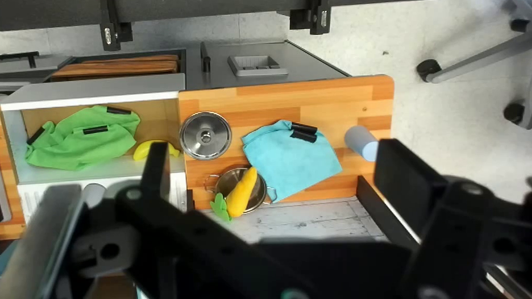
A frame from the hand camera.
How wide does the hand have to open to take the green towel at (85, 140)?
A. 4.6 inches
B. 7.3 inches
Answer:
A. 4.6 inches
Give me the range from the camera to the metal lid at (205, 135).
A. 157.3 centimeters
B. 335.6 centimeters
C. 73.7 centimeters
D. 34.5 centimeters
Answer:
C. 73.7 centimeters
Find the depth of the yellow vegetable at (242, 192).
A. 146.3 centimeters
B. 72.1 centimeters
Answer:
B. 72.1 centimeters
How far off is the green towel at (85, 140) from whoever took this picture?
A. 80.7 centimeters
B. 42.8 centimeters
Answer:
A. 80.7 centimeters
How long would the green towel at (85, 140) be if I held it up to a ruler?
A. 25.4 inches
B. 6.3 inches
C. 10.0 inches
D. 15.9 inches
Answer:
C. 10.0 inches
